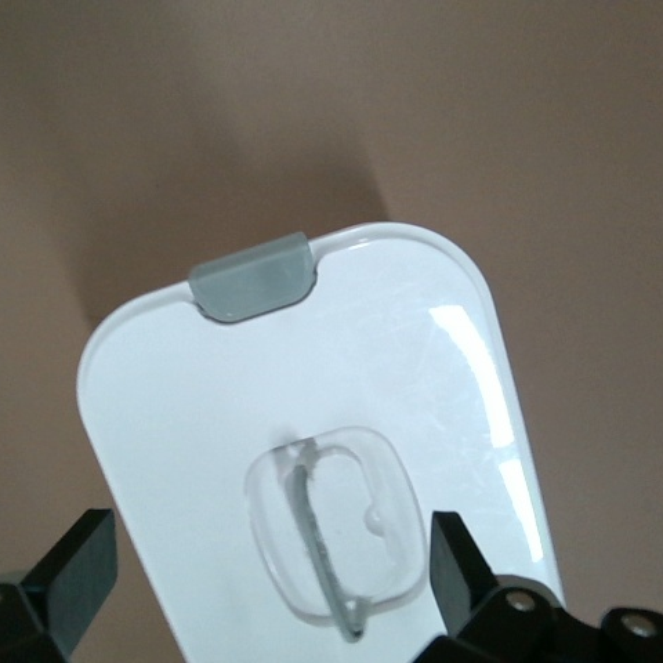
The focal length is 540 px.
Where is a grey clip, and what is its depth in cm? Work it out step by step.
Pixel: (261, 279)
Edge pixels: (196, 301), (314, 262)
Size in the image = √((314 - 196)² + (301 - 262)²) = 124 px
True size ≈ 6.4 cm
Depth = focal length · true size / size in the image = 540 · 6.4 / 124 = 27.9 cm
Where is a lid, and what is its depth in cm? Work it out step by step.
Pixel: (294, 401)
Edge pixels: (126, 523), (514, 393)
Size in the image = √((514 - 126)² + (523 - 393)²) = 409 px
True size ≈ 23.4 cm
Depth = focal length · true size / size in the image = 540 · 23.4 / 409 = 30.9 cm
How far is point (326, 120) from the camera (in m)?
0.406
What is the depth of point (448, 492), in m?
0.311
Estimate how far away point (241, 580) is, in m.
0.320
